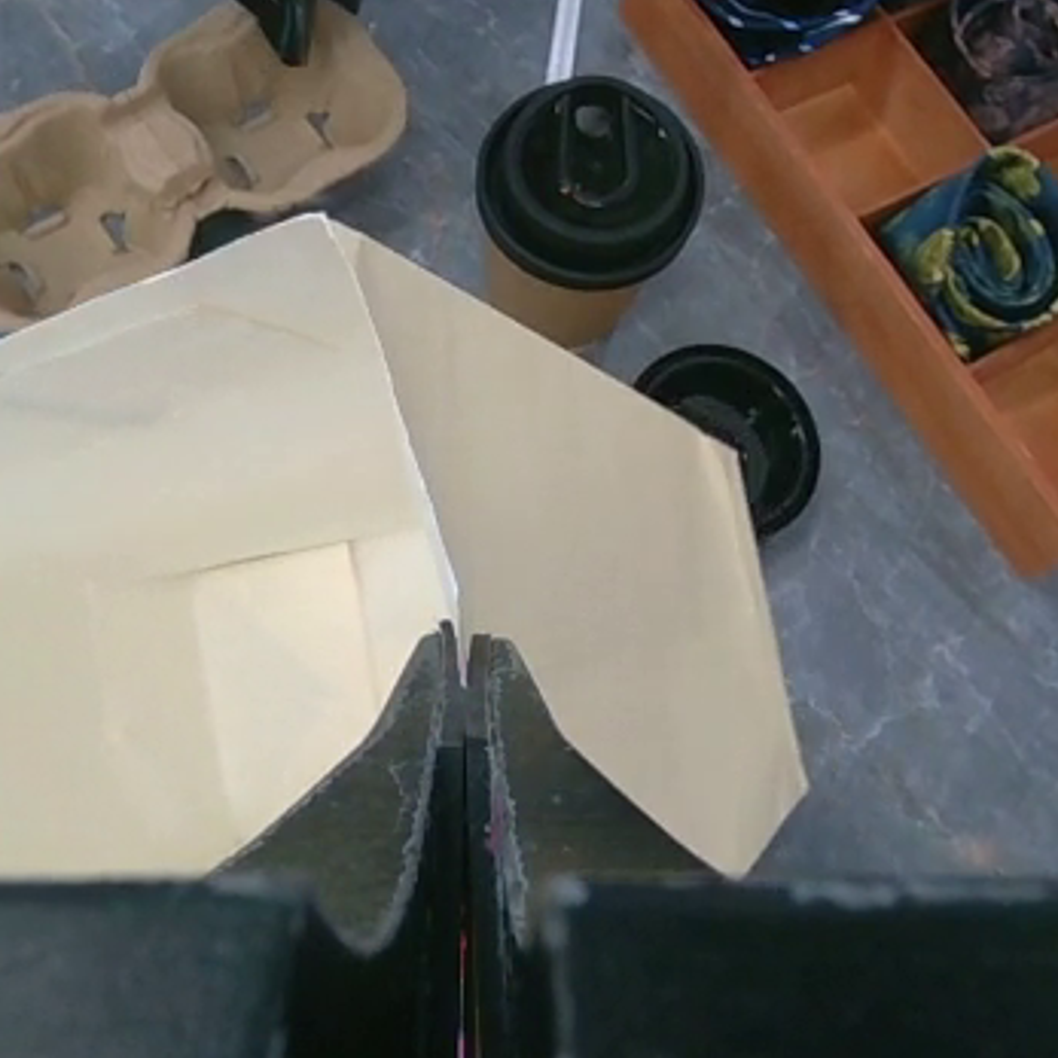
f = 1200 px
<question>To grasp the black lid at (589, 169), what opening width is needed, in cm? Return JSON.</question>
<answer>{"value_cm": 8.6}</answer>
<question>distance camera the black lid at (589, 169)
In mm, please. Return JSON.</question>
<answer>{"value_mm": 453}</answer>
